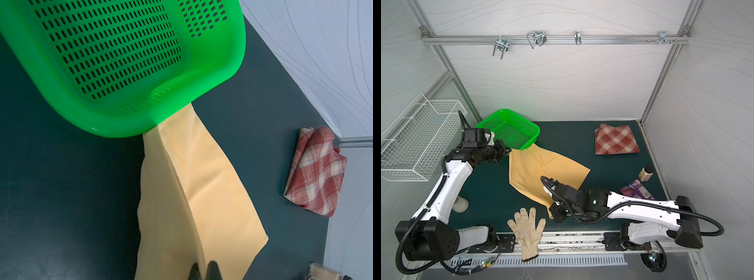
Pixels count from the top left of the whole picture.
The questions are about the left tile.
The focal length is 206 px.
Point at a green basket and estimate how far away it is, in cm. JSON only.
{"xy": [118, 52], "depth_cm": 27.8}
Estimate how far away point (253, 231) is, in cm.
45.1
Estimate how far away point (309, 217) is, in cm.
64.1
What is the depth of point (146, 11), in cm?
30.0
